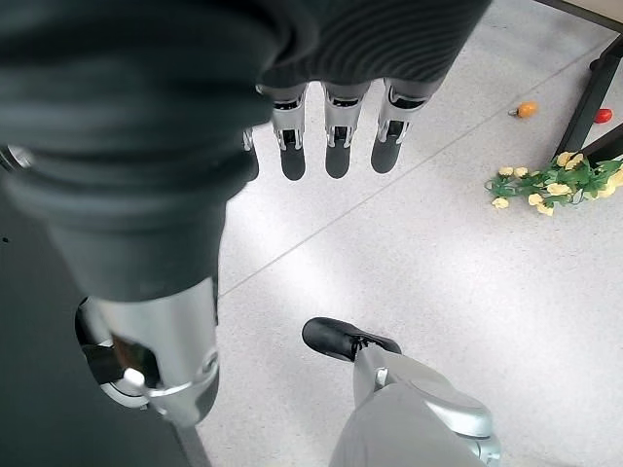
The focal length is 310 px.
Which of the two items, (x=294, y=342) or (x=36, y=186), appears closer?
(x=36, y=186)

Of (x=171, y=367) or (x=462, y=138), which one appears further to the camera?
(x=462, y=138)

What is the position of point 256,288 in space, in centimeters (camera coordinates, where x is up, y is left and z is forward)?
(-8.6, 8.5, 64.8)

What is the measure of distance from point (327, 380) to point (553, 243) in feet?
1.719

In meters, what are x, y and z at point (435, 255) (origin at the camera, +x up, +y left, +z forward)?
(-0.015, -0.284, 0.630)

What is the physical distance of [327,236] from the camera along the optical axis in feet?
2.169

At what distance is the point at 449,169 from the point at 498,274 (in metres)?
0.242

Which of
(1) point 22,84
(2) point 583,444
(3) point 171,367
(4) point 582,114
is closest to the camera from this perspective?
(1) point 22,84

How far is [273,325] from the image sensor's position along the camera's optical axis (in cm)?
62.6

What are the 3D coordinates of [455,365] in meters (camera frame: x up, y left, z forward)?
(-0.220, -0.297, 0.578)

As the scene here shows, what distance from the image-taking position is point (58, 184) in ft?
0.165

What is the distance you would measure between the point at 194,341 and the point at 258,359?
57.4 cm

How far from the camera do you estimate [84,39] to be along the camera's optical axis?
0.039 m

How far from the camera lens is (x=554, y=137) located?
0.664 metres

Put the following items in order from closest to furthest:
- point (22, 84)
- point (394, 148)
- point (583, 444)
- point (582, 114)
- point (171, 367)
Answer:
point (22, 84) < point (171, 367) < point (394, 148) < point (583, 444) < point (582, 114)

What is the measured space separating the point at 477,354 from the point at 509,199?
1.065 ft

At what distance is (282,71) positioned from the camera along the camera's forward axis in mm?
82

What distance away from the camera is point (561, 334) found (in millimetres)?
573

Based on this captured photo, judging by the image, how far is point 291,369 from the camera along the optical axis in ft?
1.975

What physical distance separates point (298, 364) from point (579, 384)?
20.15 inches

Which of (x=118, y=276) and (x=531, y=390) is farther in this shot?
(x=531, y=390)

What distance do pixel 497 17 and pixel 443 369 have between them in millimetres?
850

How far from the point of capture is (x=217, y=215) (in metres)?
0.062
